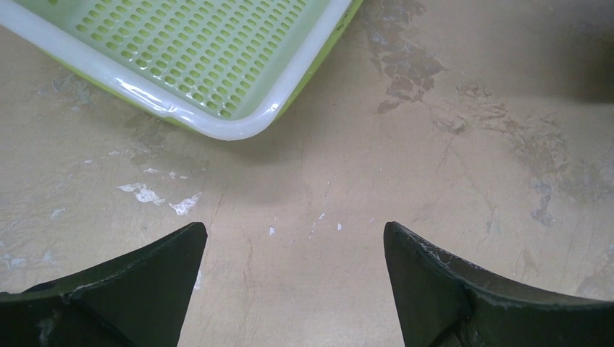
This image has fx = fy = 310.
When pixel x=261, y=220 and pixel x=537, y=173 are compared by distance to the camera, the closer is pixel x=261, y=220.
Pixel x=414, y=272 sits 0.106 m from the camera.
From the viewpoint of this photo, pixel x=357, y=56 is 0.372 m away.
